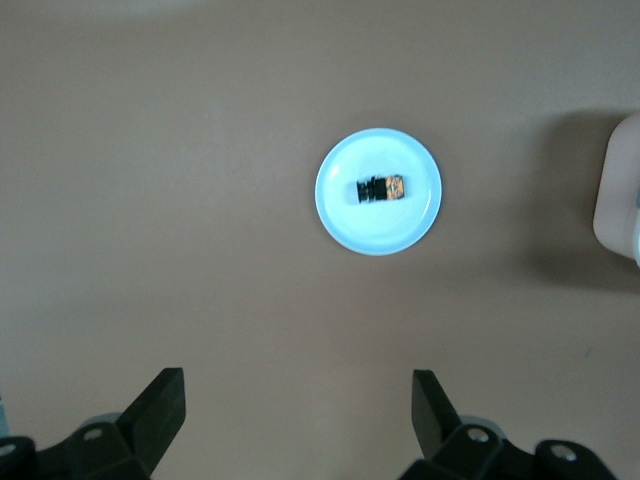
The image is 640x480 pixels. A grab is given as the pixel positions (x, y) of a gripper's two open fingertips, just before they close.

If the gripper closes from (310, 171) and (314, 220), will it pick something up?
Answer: No

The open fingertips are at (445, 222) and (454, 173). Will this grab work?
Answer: No

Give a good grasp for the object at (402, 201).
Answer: [[364, 263], [377, 226]]

